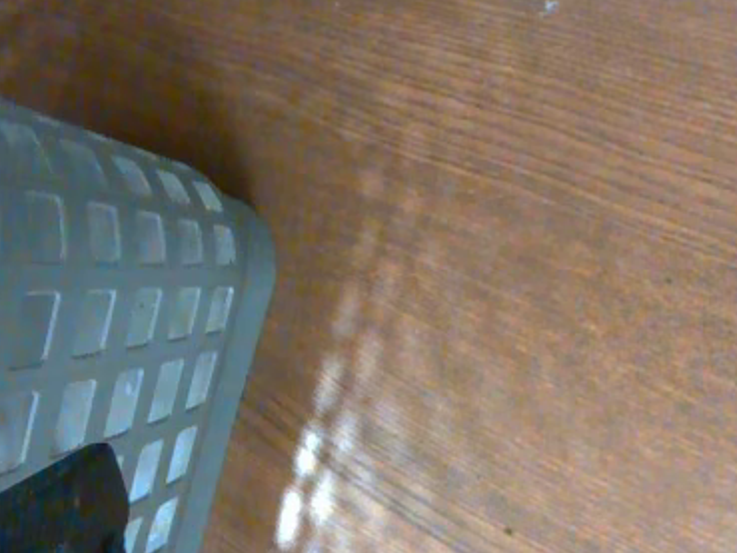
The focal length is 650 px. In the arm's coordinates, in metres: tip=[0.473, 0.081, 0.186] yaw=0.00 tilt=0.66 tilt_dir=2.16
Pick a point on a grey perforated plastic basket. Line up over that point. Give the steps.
Grey perforated plastic basket: pixel (40, 276)
Spot straight below the gripper: (630, 362)
Gap right in the image ~ -0.157 m
Gap up in the image ~ 0.031 m
Image right, in the arm's axes = (cos(yaw), sin(yaw)) = (cos(0.00), sin(0.00)) = (1.000, 0.000)
Image up, in the arm's axes = (-sin(yaw), cos(yaw)) = (0.000, 1.000)
Move = gap right * image right + gap up * image up = -0.157 * (1.000, 0.000) + 0.031 * (0.000, 1.000) = (-0.157, 0.031) m
Goal = tip + move = (0.473, 0.081) + (-0.157, 0.031) = (0.316, 0.112) m
Distance to move = sqrt((-0.157)**2 + 0.031**2) = 0.160 m
Lined up before moving (within 0.02 m)? 0.160 >= 0.02, so no
